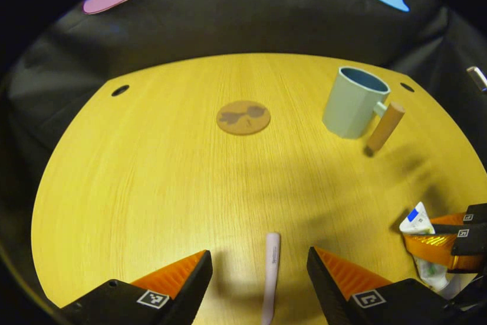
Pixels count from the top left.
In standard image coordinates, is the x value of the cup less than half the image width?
no
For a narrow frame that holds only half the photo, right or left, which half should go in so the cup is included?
right
